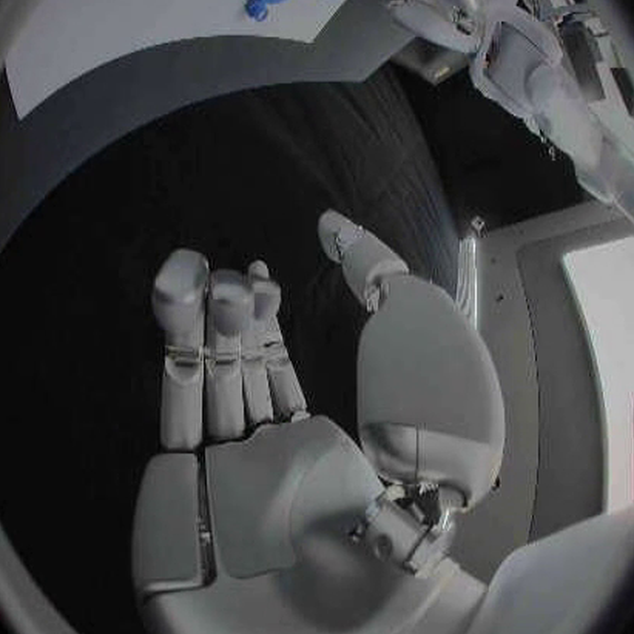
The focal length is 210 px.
Q1. Estimate the distance from the camera to pixel [281, 76]. (in millimeters) Answer in JSON.
A1. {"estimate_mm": 295}

Q2. Estimate the distance from the camera to pixel [317, 68]. (in millimeters) Answer in JSON.
A2. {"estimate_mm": 336}

Q3. Estimate the distance from the camera to pixel [256, 67]. (in millimeters) Answer in JSON.
A3. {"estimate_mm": 229}

Q4. Estimate the distance from the camera to pixel [281, 68]. (in millimeters) Answer in JSON.
A4. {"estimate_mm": 271}

Q5. How much is the distance from pixel [281, 76] to pixel [281, 68]? (in millimeters) Answer in JSON.
A5. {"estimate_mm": 26}

